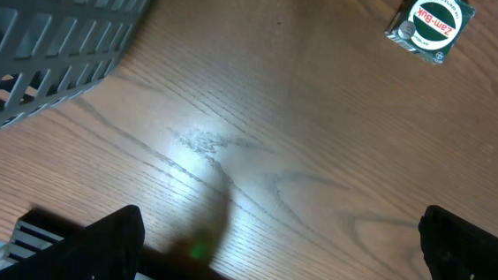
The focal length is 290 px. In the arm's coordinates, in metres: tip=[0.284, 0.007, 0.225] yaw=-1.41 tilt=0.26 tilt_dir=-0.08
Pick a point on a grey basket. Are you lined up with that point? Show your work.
Grey basket: at (71, 5)
Spot straight below the gripper: (265, 108)
Offset right in the picture ≈ -0.111 m
Offset up in the picture ≈ 0.083 m
Picture right, in the arm's axes = (cos(yaw), sin(yaw)) = (cos(-1.41), sin(-1.41)) = (0.160, -0.987)
Picture up, in the arm's axes = (-sin(yaw), cos(yaw)) = (0.987, 0.160)
Move = offset right · picture right + offset up · picture up = -0.111 · (0.160, -0.987) + 0.083 · (0.987, 0.160) = (0.064, 0.123) m
Goal = tip + move = (0.284, 0.007) + (0.064, 0.123) = (0.348, 0.130) m
Length of the move = √(0.064² + 0.123²) = 0.139 m
Lined up (within 0.02 m)? 0.139 ≥ 0.02, so no
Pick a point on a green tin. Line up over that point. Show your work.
Green tin: at (433, 16)
Spot straight below the gripper: (265, 108)
Offset right in the picture ≈ 0.168 m
Offset up in the picture ≈ 0.099 m
Picture right, in the arm's axes = (cos(yaw), sin(yaw)) = (cos(-1.41), sin(-1.41)) = (0.160, -0.987)
Picture up, in the arm's axes = (-sin(yaw), cos(yaw)) = (0.987, 0.160)
Move = offset right · picture right + offset up · picture up = 0.168 · (0.160, -0.987) + 0.099 · (0.987, 0.160) = (0.125, -0.150) m
Goal = tip + move = (0.284, 0.007) + (0.125, -0.150) = (0.409, -0.143) m
Length of the move = √(0.125² + (-0.150)²) = 0.195 m
Lined up already (within 0.02 m)? 0.195 ≥ 0.02, so no
